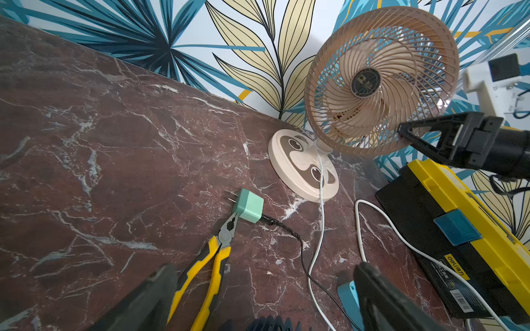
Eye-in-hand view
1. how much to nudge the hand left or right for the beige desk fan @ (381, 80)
22.1 centimetres to the right.
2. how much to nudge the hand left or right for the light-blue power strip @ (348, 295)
14.0 centimetres to the right.
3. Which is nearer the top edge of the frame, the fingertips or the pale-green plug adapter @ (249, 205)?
The pale-green plug adapter @ (249, 205).
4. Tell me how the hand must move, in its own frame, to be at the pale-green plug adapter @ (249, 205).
2.5 centimetres to the left, 10.7 centimetres down and 18.5 centimetres forward.
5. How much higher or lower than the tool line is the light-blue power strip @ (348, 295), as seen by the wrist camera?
23.4 centimetres down.
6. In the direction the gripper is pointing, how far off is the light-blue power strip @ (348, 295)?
~12.2 centimetres.
